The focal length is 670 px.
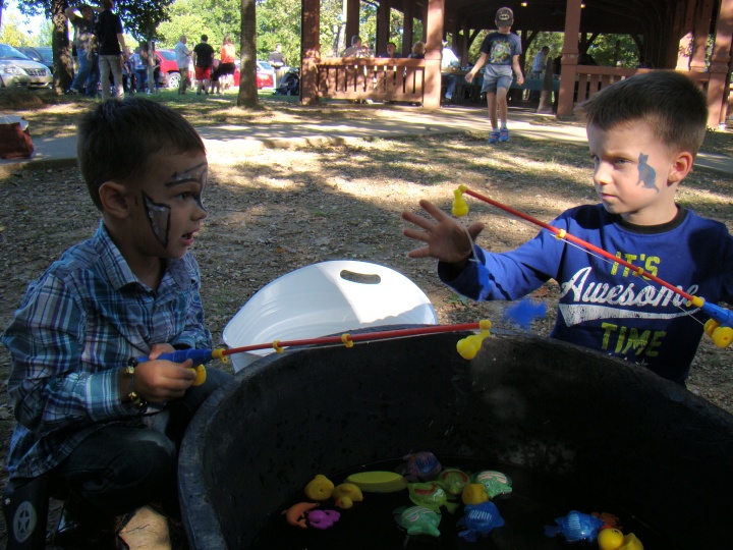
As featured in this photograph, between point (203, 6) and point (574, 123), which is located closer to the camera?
point (574, 123)

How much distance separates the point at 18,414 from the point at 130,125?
69 cm

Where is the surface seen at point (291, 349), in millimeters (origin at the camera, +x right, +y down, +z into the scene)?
(-185, 185, 1643)

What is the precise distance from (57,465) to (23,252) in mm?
2643

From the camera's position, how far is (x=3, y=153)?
5730 millimetres

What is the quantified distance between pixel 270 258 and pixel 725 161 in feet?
18.4

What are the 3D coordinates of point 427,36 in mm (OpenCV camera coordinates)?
(1091, -4301, 12000)

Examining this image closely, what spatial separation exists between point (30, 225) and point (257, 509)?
3.31 metres

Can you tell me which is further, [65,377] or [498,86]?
[498,86]

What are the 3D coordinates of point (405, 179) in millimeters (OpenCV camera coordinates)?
(334, -812, 5680)

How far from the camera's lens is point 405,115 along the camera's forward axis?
1079 cm

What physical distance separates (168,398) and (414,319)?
1.05m

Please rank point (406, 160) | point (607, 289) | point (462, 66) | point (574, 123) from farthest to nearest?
point (462, 66) → point (574, 123) → point (406, 160) → point (607, 289)

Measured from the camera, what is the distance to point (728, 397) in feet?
8.30

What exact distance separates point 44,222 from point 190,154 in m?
3.11

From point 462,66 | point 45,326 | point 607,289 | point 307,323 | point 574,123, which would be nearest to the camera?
point 45,326

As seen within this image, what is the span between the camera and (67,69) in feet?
47.5

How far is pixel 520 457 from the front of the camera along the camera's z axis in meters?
1.93

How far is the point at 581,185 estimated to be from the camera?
5.58 m

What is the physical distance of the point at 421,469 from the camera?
189 centimetres

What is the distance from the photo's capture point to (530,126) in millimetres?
9750

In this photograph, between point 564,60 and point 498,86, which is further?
point 564,60

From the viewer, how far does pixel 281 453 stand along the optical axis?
1.67 m
